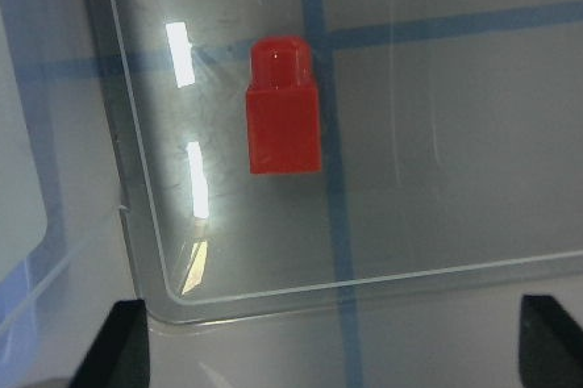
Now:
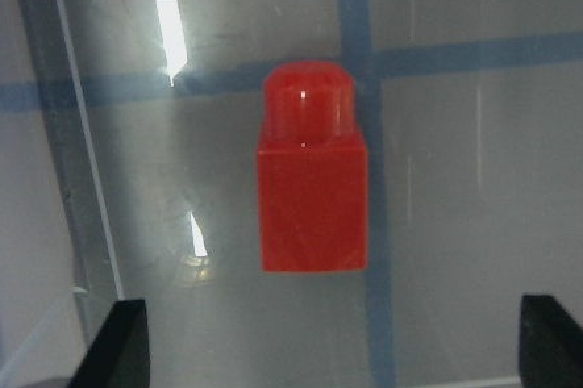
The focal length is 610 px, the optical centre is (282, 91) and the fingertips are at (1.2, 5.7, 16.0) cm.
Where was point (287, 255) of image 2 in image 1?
[267, 161]
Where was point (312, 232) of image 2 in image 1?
[283, 145]
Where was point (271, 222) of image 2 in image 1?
[256, 140]
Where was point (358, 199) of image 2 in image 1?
[313, 122]
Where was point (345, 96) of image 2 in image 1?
[303, 55]
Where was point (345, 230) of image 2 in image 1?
[305, 144]
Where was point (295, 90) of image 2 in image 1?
[269, 51]
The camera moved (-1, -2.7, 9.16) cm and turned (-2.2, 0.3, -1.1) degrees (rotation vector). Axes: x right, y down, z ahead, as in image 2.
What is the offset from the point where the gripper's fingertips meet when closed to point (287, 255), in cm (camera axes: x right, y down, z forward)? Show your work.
Same point in image 1: (267, 161)
Lens distortion: small
Corrected for the turn = (267, 161) rotated by (2.2, -0.3, 1.1) degrees = (263, 137)
Parallax in y = 137 - 255 = -118 px
Pixels from centre = 137 - 91 = 46 px
Depth = (focal length * move down - pixels from centre * move ahead) / parallax = (610 * (-2.7) - 46 * 9.16) / (-118) = (-1647 - 421.36) / (-118) = -2068.36 / (-118) = 17.5 cm
Right of the camera = (x - centre x) * depth / focal length = (287 - 282) * 17.5 / 610 = 0.1 cm
Down from the camera = (y - centre y) * depth / focal length = (255 - 91) * 17.5 / 610 = 4.7 cm
From the fingertips = (right, down, depth) - fingertips = (0.1, 4.7, 17.5) - (1.2, 5.7, 16.0) = (-1.1, -1.0, 1.5) cm
Between the fingers? no
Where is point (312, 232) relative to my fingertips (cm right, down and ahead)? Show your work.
Same point in image 1: (283, 145)
Lens distortion: small
Corrected for the turn = (283, 145) rotated by (2.2, -0.3, 1.1) degrees = (279, 121)
Parallax in y = 121 - 232 = -111 px
Pixels from centre = 121 - 91 = 30 px
Depth = (focal length * move down - pixels from centre * move ahead) / parallax = (610 * (-2.7) - 30 * 9.16) / (-111) = (-1647 - 274.8) / (-111) = -1921.8 / (-111) = 17.3 cm
Right of the camera = (x - centre x) * depth / focal length = (312 - 282) * 17.3 / 610 = 0.9 cm
Down from the camera = (y - centre y) * depth / focal length = (232 - 91) * 17.3 / 610 = 4.0 cm
From the fingertips = (right, down, depth) - fingertips = (0.9, 4.0, 17.3) - (1.2, 5.7, 16.0) = (-0.3, -1.7, 1.3) cm
Between the fingers? maybe
